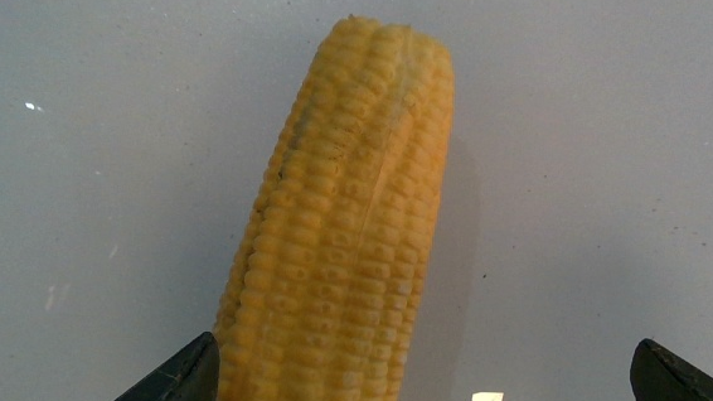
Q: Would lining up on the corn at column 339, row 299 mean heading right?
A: no
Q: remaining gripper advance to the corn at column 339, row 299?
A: Close to 12 millimeters.
